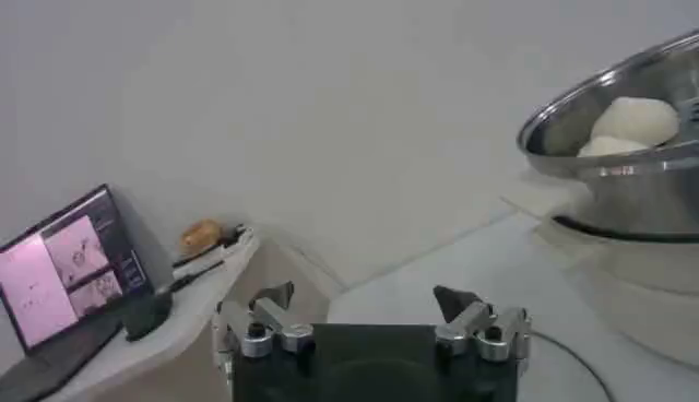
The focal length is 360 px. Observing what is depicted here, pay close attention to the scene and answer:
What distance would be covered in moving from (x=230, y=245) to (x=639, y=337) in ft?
2.024

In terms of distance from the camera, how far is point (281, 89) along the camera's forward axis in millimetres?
663

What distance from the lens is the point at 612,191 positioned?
26.7 centimetres

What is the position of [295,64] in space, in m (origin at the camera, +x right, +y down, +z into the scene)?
(-0.093, -0.246, 0.648)

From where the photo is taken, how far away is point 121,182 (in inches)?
29.23

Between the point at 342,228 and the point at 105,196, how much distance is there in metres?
0.490

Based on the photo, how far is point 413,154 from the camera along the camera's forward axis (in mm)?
684

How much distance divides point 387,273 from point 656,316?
0.488m

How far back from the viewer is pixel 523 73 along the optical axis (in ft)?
2.044

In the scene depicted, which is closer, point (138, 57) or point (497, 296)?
point (497, 296)

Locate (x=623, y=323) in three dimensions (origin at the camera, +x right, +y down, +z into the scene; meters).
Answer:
(0.272, 0.121, 0.352)

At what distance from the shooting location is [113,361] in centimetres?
48.8

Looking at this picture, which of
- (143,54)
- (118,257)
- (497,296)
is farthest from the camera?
(118,257)

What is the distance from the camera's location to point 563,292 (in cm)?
46.7

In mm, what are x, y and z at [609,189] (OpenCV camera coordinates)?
(197, -9, 268)

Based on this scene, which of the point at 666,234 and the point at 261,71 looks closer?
the point at 666,234

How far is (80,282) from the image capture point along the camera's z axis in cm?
75.2

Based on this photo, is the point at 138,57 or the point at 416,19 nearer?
the point at 416,19

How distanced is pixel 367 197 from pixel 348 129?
0.138m

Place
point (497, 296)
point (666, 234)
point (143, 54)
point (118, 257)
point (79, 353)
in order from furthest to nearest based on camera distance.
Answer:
point (118, 257) → point (143, 54) → point (79, 353) → point (497, 296) → point (666, 234)

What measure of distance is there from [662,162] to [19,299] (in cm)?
110.6

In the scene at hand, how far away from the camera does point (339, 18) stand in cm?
61.7

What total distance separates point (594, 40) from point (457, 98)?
23.6cm
